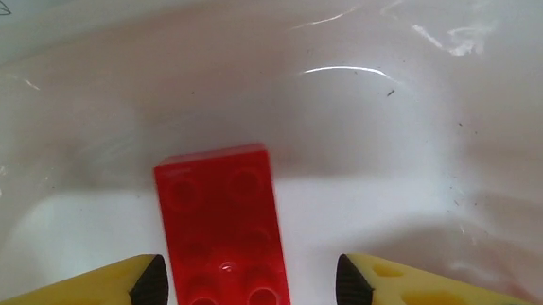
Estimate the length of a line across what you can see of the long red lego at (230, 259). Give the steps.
Real span: about 3.0 cm
Endpoints: (171, 268), (282, 252)
Apparent span = sqrt((282 - 171)^2 + (268 - 252)^2) = 112 px
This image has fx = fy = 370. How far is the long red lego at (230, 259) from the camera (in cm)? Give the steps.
Distance from the camera = focal length * real span / apparent span = 370 * 3.0 / 112 = 9.9 cm
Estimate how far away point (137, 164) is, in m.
0.114
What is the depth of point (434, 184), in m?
0.117
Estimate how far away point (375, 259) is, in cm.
8.5
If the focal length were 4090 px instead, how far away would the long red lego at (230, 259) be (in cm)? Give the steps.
Distance from the camera = focal length * real span / apparent span = 4090 * 3.0 / 112 = 109.6 cm
